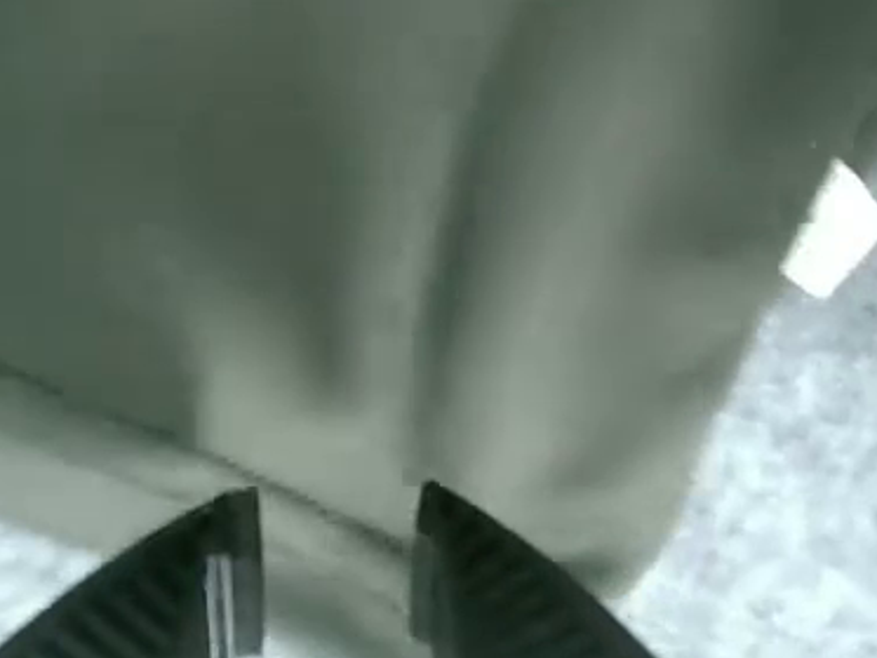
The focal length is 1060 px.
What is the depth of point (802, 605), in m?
0.176
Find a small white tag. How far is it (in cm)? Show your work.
Pixel: (840, 229)
Opposite edges: (784, 276), (868, 191)
Size in pixels = √((868 − 784)² + (276 − 191)²) = 120 px
Real size ≈ 1.6 cm
Distance = focal length × real size ÷ size in pixels = 1060 × 1.6 ÷ 120 = 14.1 cm
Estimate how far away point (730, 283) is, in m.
0.140
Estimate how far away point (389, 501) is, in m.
0.148
